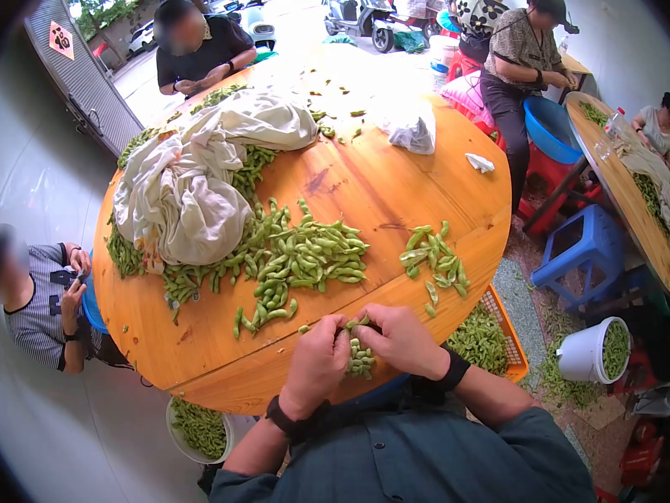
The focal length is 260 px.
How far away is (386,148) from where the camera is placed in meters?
0.54

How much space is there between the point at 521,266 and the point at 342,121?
1219 mm

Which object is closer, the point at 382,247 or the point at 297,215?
the point at 382,247

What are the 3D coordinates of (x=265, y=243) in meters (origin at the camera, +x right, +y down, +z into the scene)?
(-0.130, -0.014, 0.468)

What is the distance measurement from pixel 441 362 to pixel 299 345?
0.18 meters

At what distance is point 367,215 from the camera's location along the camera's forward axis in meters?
0.47

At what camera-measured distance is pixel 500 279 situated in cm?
113.1

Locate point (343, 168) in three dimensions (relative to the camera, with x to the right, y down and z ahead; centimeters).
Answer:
(1.7, -17.4, 52.3)

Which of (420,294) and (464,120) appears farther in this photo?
(464,120)

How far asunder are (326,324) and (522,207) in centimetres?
144.0

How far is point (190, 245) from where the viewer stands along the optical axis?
0.40 m

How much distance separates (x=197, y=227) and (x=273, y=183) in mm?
205

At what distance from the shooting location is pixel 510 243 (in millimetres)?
1212

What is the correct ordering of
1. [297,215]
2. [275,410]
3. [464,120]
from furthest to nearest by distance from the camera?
[464,120] > [297,215] > [275,410]

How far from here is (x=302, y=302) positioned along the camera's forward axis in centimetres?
41.7

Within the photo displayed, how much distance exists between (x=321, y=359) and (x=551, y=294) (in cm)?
148.7

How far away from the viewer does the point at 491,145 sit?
516 millimetres

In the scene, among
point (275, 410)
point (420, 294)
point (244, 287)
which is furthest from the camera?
point (244, 287)

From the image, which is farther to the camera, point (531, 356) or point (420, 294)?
point (531, 356)

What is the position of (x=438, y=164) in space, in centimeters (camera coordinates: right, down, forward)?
(22.3, -18.8, 50.0)

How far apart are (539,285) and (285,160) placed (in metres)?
1.41

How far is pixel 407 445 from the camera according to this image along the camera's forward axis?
9.22 inches

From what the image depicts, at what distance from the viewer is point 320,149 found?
558mm
